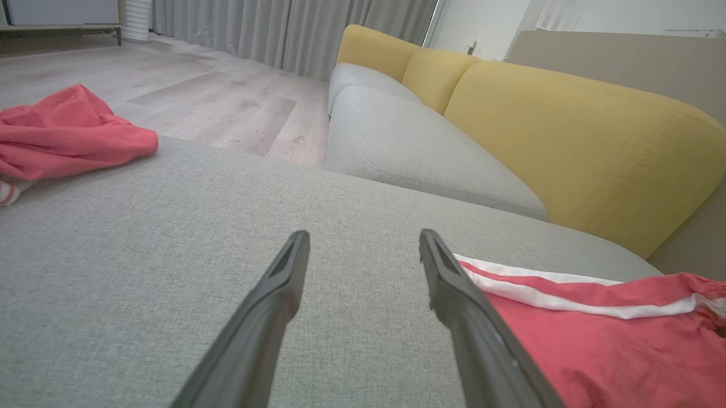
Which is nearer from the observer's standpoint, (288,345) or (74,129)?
(288,345)

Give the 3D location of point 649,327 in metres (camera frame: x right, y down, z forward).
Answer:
(0.287, 0.111, 0.262)

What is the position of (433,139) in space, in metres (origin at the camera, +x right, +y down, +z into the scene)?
(0.207, -0.226, 0.813)

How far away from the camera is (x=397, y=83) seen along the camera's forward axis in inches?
81.40

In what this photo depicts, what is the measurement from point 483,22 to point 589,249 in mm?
2193

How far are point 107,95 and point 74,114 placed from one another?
57.49 inches

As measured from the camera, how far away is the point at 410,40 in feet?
10.606

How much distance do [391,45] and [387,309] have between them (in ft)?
9.090

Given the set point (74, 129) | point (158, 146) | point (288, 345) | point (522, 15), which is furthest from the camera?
point (522, 15)

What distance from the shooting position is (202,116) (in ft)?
4.624

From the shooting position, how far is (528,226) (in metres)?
0.462

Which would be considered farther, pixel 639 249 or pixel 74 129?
pixel 639 249

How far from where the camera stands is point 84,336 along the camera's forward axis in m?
0.146

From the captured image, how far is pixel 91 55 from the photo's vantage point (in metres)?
1.725

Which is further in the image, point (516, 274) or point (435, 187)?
point (435, 187)

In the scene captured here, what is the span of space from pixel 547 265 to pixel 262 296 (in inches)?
14.98

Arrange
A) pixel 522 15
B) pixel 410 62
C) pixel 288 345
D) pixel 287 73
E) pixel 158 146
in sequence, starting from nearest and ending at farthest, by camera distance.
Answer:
pixel 288 345
pixel 158 146
pixel 522 15
pixel 410 62
pixel 287 73

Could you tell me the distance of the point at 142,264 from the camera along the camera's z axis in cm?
19.1

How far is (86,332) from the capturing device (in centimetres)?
14.7

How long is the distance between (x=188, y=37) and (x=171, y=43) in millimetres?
406

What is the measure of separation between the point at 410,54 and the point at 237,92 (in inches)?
60.57

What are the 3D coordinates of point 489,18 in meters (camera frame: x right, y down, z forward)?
(0.895, -1.406, 1.908)

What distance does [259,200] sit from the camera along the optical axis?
29.1 cm
